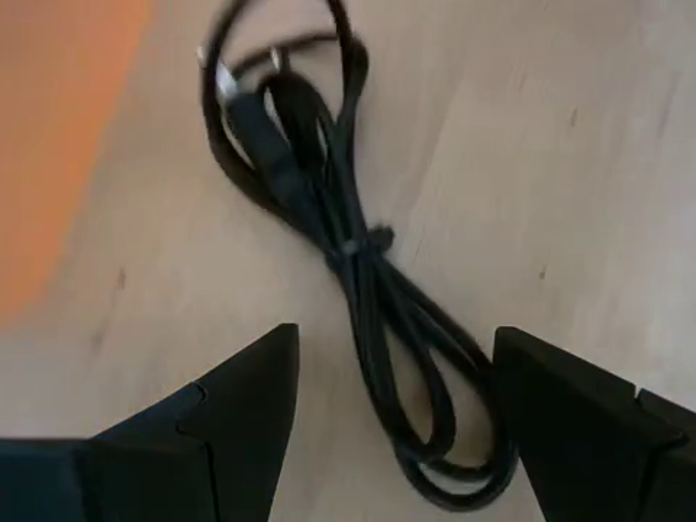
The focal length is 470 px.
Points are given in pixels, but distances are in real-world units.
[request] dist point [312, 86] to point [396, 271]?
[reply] about 5.5cm
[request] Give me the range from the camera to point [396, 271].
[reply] about 11.9cm
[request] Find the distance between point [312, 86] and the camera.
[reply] about 12.7cm
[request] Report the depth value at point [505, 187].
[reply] about 13.0cm
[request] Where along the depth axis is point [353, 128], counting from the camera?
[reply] about 13.0cm
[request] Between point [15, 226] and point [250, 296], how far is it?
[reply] about 6.7cm
